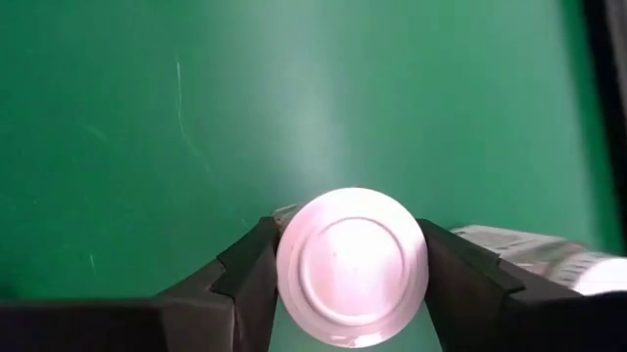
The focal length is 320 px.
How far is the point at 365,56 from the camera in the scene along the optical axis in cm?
21.4

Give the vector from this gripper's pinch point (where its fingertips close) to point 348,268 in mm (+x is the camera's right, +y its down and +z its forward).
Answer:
(-3, 6, -25)

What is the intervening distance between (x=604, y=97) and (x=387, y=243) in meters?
0.27

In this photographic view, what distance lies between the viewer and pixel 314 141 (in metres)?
0.20

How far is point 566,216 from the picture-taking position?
9.15 inches

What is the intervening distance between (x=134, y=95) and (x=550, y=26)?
0.978 ft

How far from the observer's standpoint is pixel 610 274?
0.11 meters

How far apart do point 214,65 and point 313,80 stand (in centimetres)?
6.3

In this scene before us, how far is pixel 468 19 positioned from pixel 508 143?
0.311ft

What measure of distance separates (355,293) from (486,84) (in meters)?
0.21

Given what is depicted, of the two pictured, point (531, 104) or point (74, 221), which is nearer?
point (74, 221)

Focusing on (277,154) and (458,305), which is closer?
(458,305)

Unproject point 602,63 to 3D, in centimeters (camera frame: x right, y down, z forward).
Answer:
(21.7, -8.8, 24.0)

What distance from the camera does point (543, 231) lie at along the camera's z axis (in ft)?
0.75

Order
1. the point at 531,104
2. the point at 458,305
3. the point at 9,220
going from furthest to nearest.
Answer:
the point at 531,104, the point at 9,220, the point at 458,305

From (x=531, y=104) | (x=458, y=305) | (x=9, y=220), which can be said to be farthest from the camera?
(x=531, y=104)

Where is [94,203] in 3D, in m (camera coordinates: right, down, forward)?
(-0.129, 0.015, 0.182)

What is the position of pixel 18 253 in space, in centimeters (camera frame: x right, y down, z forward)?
(-16.6, 4.2, 17.4)

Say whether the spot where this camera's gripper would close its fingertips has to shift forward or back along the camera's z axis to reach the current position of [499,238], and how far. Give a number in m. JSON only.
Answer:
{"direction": "forward", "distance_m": 0.062}

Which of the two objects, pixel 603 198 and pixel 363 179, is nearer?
pixel 363 179

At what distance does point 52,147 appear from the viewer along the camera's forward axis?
180mm

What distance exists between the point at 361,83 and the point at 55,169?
191mm

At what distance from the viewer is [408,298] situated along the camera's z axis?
0.09 m

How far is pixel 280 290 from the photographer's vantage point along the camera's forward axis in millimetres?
85

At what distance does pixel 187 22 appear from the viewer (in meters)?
0.20

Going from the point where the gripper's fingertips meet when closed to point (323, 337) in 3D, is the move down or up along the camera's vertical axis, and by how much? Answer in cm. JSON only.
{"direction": "down", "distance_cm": 2.5}

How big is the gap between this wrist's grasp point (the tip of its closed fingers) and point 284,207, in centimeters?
9.6
